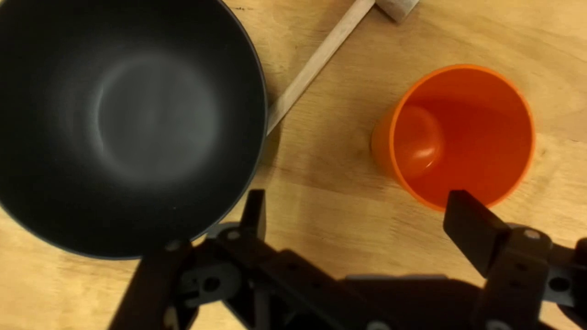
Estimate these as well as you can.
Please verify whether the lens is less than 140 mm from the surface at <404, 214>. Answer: no
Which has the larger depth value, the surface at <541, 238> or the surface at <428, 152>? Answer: The surface at <428, 152> is farther.
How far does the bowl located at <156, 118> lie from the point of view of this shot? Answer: The camera is 255 mm from the bowl located at <156, 118>.
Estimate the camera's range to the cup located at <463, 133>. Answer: I'd estimate 228 mm.
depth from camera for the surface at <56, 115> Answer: I'd estimate 236 mm.
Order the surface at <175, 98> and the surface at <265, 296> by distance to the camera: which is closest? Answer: That's the surface at <265, 296>.
